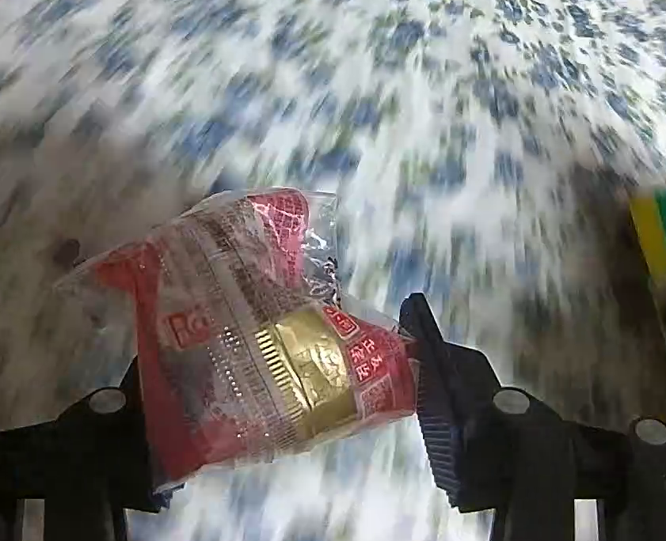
Need to know the nearer one: point column 376, row 484 or point column 454, row 219. point column 376, row 484
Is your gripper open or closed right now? It is partly open, with its jaws apart on either side of a packet.
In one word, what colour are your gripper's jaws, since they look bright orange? Black.
Is point column 645, row 137 more in the foreground than point column 161, row 402? True or false? false
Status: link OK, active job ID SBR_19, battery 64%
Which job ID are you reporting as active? The active job ID is SBR_19.
Need to know the nearer one: the red wrapper located at column 264, row 337 or point column 257, row 3. red wrapper located at column 264, row 337
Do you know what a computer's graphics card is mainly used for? It mainly renders images and video for output to a display.
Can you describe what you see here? I see a crinkled, clear and red plastic packet with a gold patch between my black gripper jaws, above a white fabric with a blue and green floral pattern.
